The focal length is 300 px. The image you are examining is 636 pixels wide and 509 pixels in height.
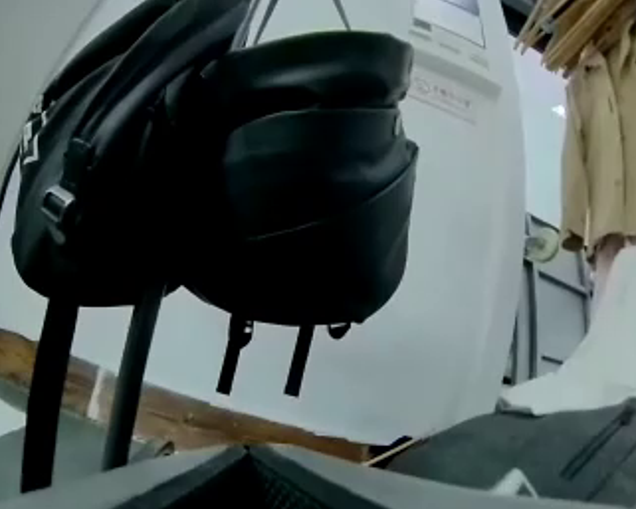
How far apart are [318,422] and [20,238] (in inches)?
26.76

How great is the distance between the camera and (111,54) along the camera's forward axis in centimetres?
26.3

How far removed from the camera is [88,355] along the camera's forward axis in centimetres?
56.4

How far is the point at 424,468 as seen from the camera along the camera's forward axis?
31.0 centimetres

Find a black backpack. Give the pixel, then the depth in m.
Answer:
(209, 159), 0.237 m

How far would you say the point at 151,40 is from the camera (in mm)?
170

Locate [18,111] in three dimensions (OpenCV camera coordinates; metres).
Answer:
(-0.887, -0.504, 0.623)

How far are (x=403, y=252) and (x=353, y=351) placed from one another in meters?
0.465

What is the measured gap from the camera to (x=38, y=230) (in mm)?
166

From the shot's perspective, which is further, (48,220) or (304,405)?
(304,405)

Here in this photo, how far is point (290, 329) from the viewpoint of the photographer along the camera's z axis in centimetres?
68.7

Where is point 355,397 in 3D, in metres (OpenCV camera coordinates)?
(0.101, 0.340, 0.680)

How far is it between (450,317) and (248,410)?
0.569 m

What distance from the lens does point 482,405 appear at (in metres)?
0.739

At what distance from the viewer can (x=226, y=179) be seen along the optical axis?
9.03 inches

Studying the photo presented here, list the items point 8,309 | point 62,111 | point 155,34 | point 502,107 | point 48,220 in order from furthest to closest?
point 502,107, point 8,309, point 62,111, point 155,34, point 48,220

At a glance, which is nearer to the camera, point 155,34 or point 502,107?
point 155,34

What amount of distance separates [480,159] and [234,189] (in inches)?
36.62
